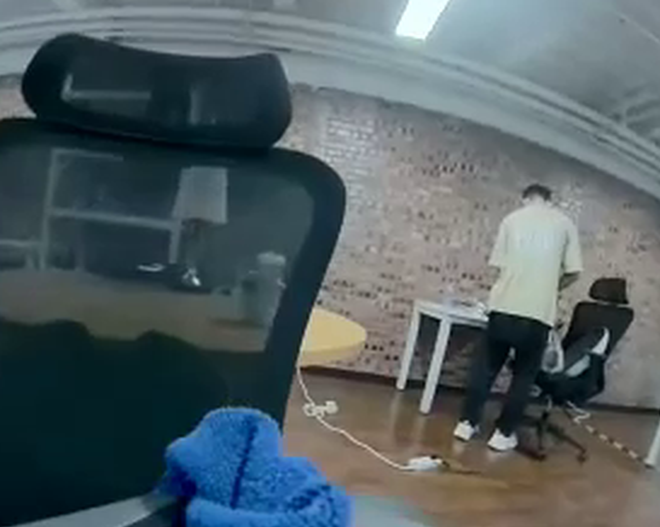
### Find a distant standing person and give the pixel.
(525, 308)

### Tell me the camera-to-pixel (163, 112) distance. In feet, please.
1.4 ft

